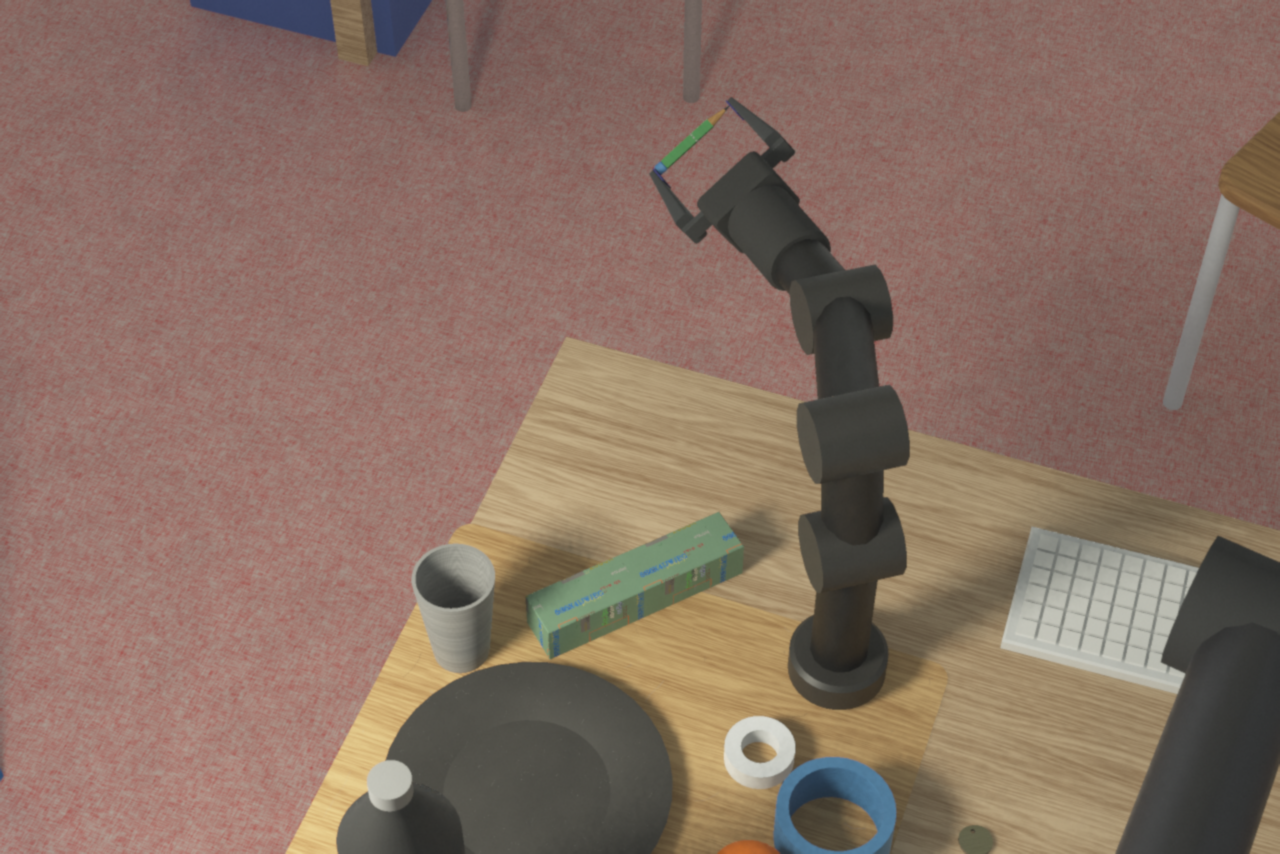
Measured from the camera, the pencil at (688, 142) is 2.02 metres away.
Seen from the camera, pixel (82, 626) lies further off than the plate at (541, 761) by about 1.17 metres.
The box at (634, 585) and the plate at (541, 761) are 0.17 metres apart.
Measured in 3D, the distance from the pencil at (688, 142) to the cup at (454, 588) is 0.47 metres.
Seen from the camera, the cup at (454, 588) lies at a depth of 1.89 metres.
The distance from the camera to pixel (1105, 653) is 1.89 metres.
Relative to the camera, the box at (634, 585) sits at a depth of 1.90 metres.
